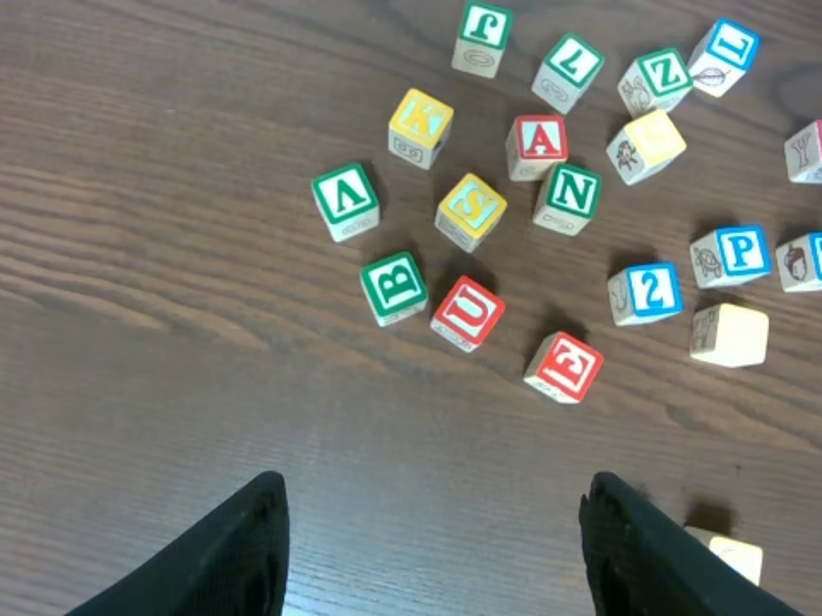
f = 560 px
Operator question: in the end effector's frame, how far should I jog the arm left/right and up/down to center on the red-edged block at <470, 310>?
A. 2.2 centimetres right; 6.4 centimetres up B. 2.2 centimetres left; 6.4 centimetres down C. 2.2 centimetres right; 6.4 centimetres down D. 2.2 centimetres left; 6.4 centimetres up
C. 2.2 centimetres right; 6.4 centimetres down
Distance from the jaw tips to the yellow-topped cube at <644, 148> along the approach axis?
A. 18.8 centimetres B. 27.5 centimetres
B. 27.5 centimetres
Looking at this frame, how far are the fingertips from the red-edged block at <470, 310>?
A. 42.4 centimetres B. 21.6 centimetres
B. 21.6 centimetres
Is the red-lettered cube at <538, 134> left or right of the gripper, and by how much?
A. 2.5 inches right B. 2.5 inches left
A. 2.5 inches right
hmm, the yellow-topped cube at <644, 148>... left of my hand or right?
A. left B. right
B. right
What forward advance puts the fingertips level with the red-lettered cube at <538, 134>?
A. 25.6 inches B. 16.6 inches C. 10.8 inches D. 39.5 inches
C. 10.8 inches
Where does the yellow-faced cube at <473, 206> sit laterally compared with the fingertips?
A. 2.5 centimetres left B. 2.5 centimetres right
B. 2.5 centimetres right
